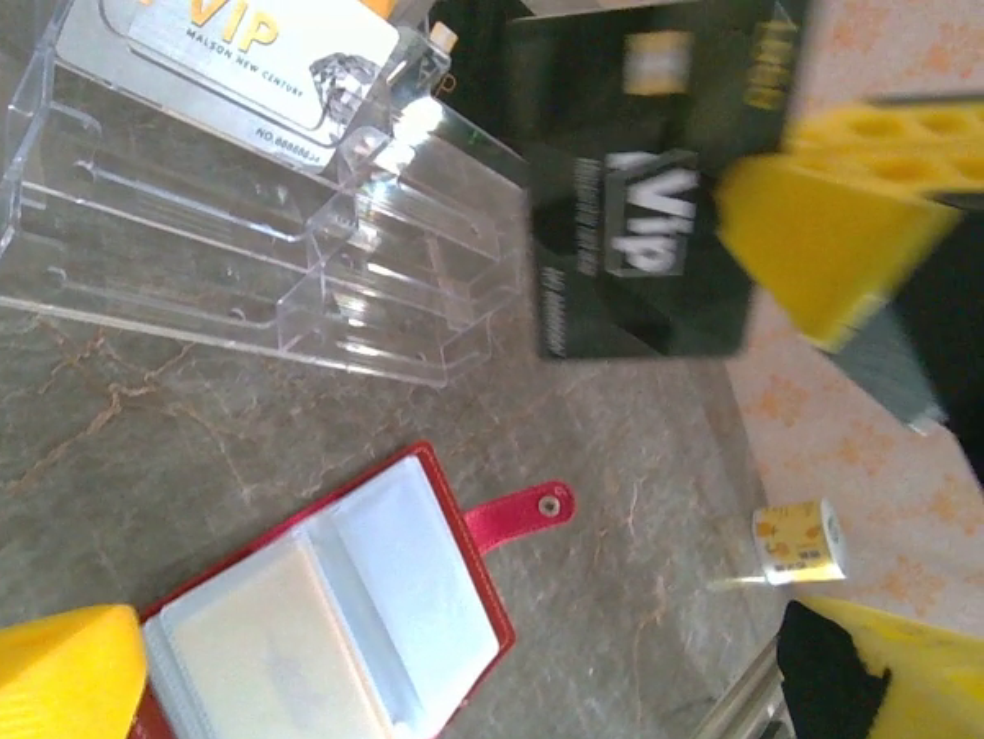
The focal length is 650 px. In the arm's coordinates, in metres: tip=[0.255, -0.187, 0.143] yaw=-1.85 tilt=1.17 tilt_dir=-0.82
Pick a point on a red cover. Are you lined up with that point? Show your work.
Red cover: at (534, 508)
Going straight down, the gripper lands at: (83, 671)
Offset right in the image ≈ 0.170 m
Offset up in the image ≈ 0.076 m
Image right, in the arm's axes = (cos(yaw), sin(yaw)) = (cos(-1.85), sin(-1.85)) = (-0.276, -0.961)
Image up, in the arm's axes = (-sin(yaw), cos(yaw)) = (0.961, -0.276)
Move = offset right · image right + offset up · image up = 0.170 · (-0.276, -0.961) + 0.076 · (0.961, -0.276) = (0.026, -0.184) m
New position = tip + move = (0.255, -0.187) + (0.026, -0.184) = (0.281, -0.371) m
Distance to move = √(0.026² + (-0.184)²) = 0.186 m
Lined up (within 0.02 m)? 0.186 ≥ 0.02, so no
